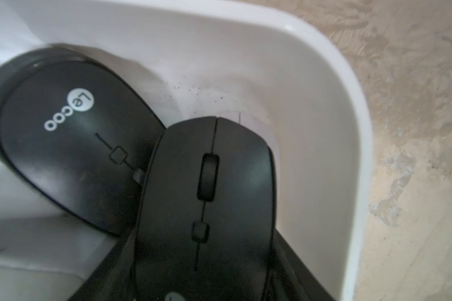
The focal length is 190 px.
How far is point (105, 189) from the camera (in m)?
0.086
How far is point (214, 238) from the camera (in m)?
0.076
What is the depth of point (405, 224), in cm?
16.2
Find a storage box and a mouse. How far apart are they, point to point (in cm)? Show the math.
Storage box: at (359, 137), depth ≈ 7.2 cm
Mouse: at (226, 196), depth ≈ 8.0 cm
Offset in the image plane ≈ 5.5 cm
Depth offset = 8.0 − 7.2 = 0.8 cm
Distance = √(offset in the image plane² + depth offset²) = √(5.5² + 0.8²) = 5.6 cm
